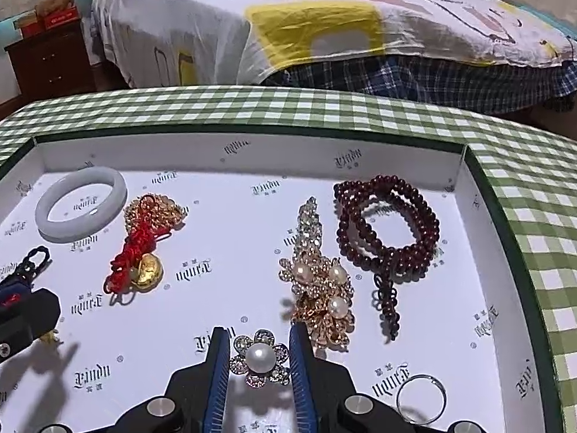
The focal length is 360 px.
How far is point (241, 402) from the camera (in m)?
0.132
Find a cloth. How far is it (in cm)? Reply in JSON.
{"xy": [497, 89], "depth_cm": 65.7}
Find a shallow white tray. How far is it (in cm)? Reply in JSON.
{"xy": [243, 187], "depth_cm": 22.5}
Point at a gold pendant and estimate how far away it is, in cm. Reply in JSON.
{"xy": [149, 272], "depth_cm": 17.4}
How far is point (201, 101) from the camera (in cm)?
37.4
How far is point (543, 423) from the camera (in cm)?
8.5
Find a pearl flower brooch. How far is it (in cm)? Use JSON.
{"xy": [321, 285], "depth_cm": 15.3}
